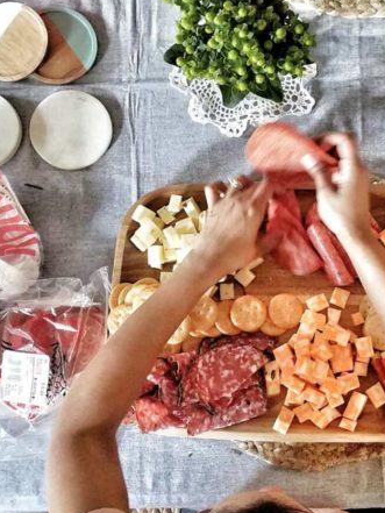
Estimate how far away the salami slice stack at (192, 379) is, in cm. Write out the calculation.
Edge pixels: (131, 408), (265, 378)
Real span ~ 20.2 cm
Apparent span = sqrt((265 - 131)**2 + (408 - 378)**2) = 137 px
Focal length ~ 720 px
Depth = focal length * real span / apparent span = 720 * 20.2 / 137 = 106.2 cm
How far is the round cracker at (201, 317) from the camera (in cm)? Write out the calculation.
Edge pixels: (207, 294), (198, 336)
Real span ~ 6.5 cm
Apparent span = sqrt((207 - 198)**2 + (336 - 294)**2) = 43 px
Depth = focal length * real span / apparent span = 720 * 6.5 / 43 = 108.8 cm
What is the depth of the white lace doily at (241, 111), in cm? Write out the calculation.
Edge pixels: (169, 80), (316, 77)
Real span ~ 23.5 cm
Apparent span = sqrt((316 - 169)**2 + (80 - 77)**2) = 147 px
Depth = focal length * real span / apparent span = 720 * 23.5 / 147 = 115.1 cm
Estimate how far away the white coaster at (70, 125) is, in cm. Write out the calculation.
Edge pixels: (28, 130), (113, 130)
Real span ~ 13.7 cm
Apparent span = 113 - 28 = 85 px
Depth = focal length * real span / apparent span = 720 * 13.7 / 85 = 116.0 cm
